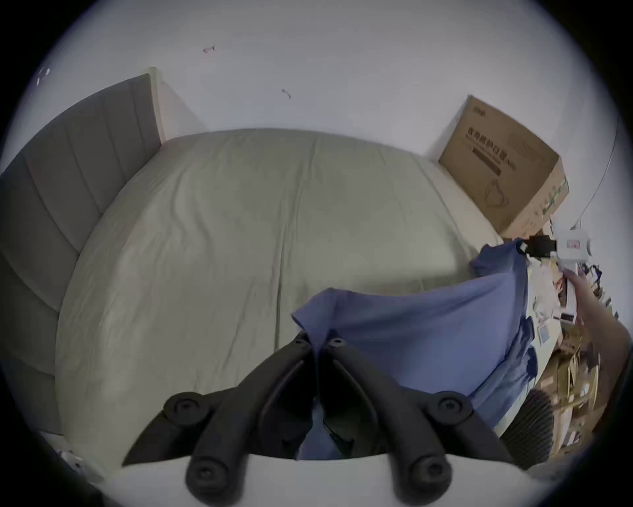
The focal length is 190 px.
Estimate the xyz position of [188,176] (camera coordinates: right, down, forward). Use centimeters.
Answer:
(-35.8, -21.9, 41.6)

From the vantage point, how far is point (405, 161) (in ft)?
2.37

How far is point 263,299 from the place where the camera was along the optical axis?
26.6 cm

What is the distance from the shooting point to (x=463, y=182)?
756 mm

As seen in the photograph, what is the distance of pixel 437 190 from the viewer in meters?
0.62

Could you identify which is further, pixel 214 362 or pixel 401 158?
pixel 401 158

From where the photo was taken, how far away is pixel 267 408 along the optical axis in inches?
1.91

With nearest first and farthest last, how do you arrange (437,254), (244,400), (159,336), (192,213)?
(244,400) → (159,336) → (192,213) → (437,254)

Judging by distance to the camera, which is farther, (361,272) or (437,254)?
(437,254)

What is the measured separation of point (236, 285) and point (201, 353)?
11.6 centimetres

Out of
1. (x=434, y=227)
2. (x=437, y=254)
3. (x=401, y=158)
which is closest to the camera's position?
(x=437, y=254)

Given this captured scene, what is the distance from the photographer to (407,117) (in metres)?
0.69

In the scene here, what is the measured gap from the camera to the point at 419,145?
2.725 feet

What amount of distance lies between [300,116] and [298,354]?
2.898 ft

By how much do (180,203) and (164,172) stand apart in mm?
222

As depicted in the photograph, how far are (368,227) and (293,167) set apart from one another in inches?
10.94

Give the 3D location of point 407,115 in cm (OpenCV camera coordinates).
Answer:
(44.9, -68.6, 68.5)

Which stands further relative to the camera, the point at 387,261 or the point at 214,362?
the point at 387,261

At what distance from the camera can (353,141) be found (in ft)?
2.42

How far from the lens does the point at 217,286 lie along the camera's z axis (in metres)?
0.26

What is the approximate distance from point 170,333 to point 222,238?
0.19 metres

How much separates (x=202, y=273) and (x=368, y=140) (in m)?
0.90

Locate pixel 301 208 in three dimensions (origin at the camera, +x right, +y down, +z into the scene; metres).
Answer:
(-0.034, -0.098, 0.395)
